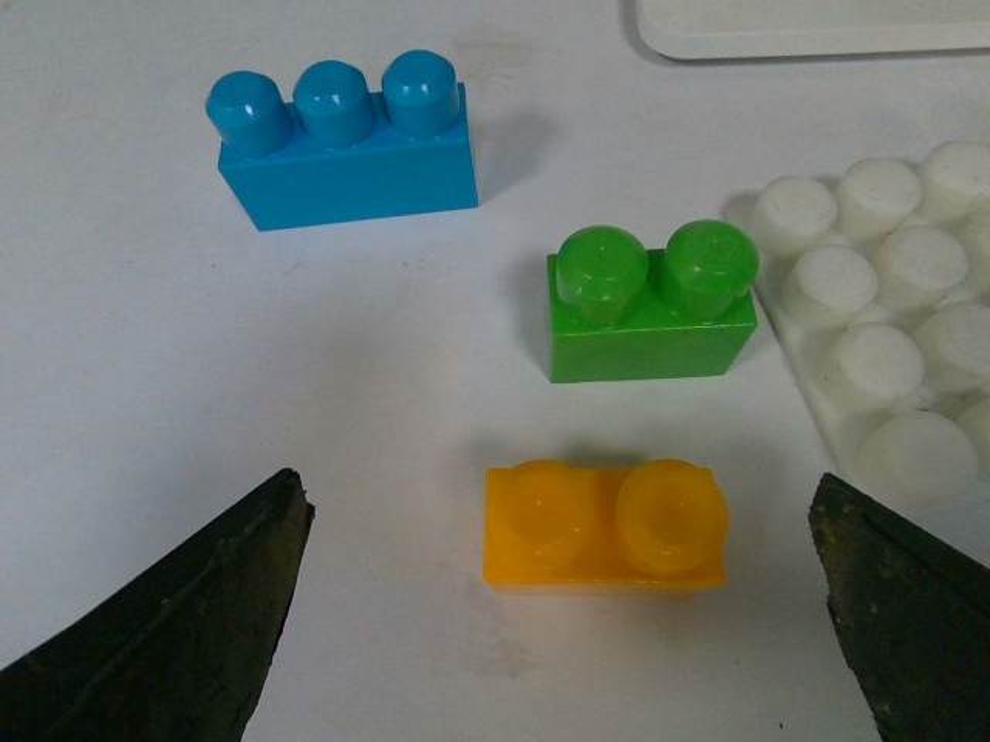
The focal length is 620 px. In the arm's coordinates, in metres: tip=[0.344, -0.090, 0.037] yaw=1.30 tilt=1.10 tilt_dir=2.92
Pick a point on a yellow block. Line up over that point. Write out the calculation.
Yellow block: pixel (607, 526)
Spot straight below the gripper: (551, 593)
Error right in the picture: about 0.014 m
Error up in the picture: about 0.014 m
Picture right, in the arm's axes = (cos(yaw), sin(yaw)) = (cos(1.30), sin(1.30)) = (0.267, 0.964)
Picture up, in the arm's axes = (-sin(yaw), cos(yaw)) = (-0.964, 0.267)
Move = error right * picture right + error up * picture up = 0.014 * (0.267, 0.964) + 0.014 * (-0.964, 0.267) = (-0.010, 0.017) m
Goal = tip + move = (0.344, -0.090) + (-0.010, 0.017) = (0.334, -0.073) m
Distance to move = sqrt((-0.010)^2 + 0.017^2) = 0.01972 m
Already lined up (within 0.02 m)? 0.01972 < 0.02, so yes
